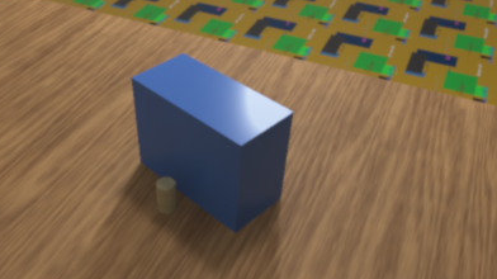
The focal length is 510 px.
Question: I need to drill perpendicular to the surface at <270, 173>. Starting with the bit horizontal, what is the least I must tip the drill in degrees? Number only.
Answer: 0

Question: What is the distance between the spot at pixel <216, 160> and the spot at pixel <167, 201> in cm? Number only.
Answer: 7

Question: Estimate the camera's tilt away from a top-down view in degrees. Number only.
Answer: 52

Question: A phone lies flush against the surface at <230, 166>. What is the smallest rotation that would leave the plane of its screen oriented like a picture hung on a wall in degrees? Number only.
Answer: 0

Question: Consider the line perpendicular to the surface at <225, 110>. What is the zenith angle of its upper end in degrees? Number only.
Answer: 0

